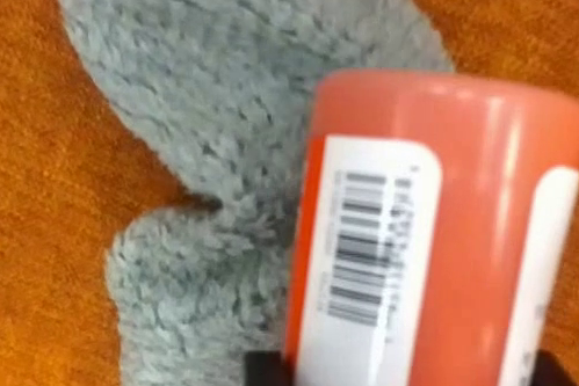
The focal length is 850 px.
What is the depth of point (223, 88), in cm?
20.2
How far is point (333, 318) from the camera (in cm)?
14.4
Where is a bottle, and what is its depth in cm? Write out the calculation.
Position in the image: (434, 289)
Edges: (290, 307), (538, 346)
Span in the image = sqrt((538 - 290)**2 + (346 - 307)**2) = 251 px
Actual span ~ 4.3 cm
Depth = focal length * actual span / span in the image = 850 * 4.3 / 251 = 14.6 cm
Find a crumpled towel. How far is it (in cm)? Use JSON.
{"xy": [225, 56], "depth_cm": 19.8}
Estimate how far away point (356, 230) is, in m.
0.140
